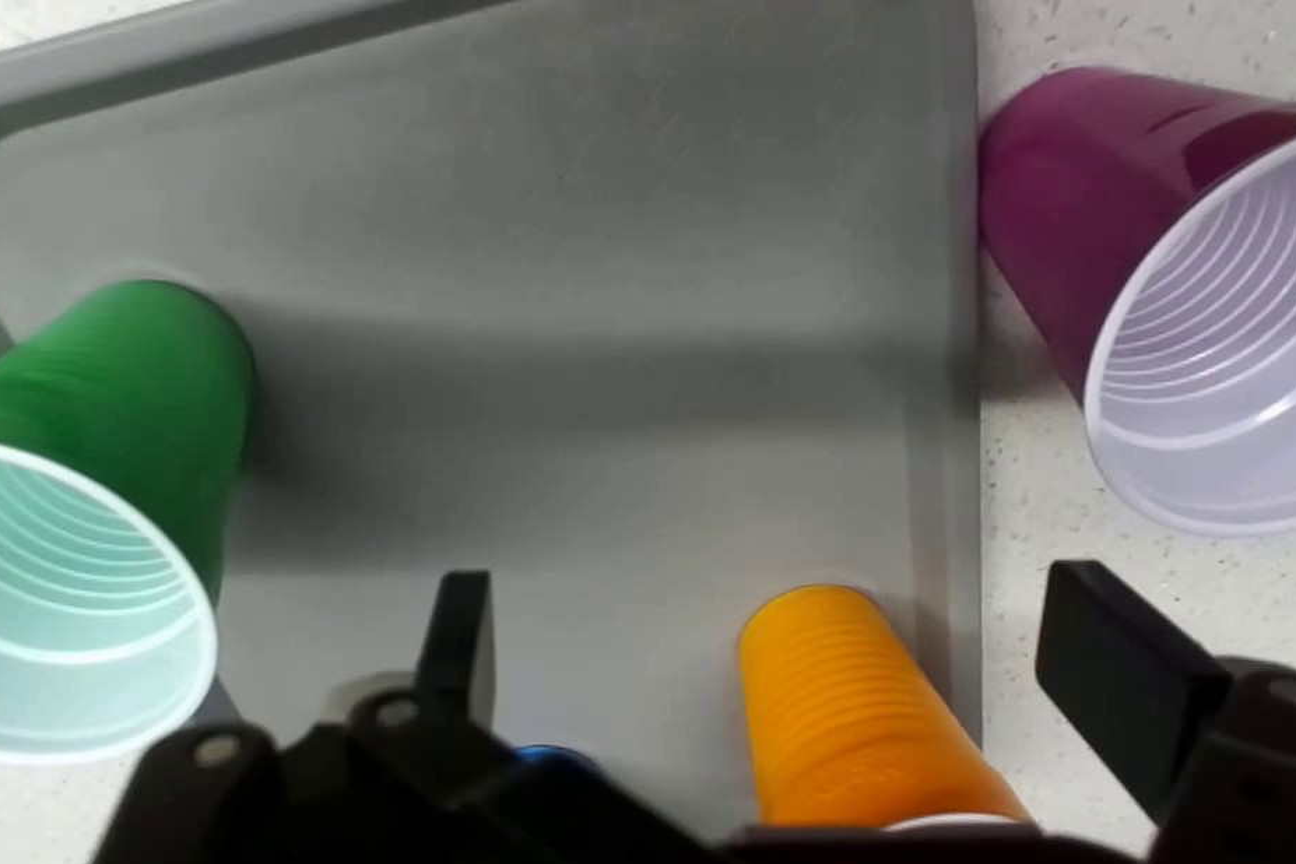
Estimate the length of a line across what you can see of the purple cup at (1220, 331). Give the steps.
Actual span ≈ 9.6 cm
Edges: (1220, 91), (1220, 533)
Apparent span = 533 - 91 = 442 px
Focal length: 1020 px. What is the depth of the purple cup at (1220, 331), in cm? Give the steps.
Depth = focal length * actual span / apparent span = 1020 * 9.6 / 442 = 22.2 cm
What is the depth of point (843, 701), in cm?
32.6
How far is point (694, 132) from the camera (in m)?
0.28
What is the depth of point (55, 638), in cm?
26.6
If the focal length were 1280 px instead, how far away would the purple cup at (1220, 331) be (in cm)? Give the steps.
Depth = focal length * actual span / apparent span = 1280 * 9.6 / 442 = 27.8 cm
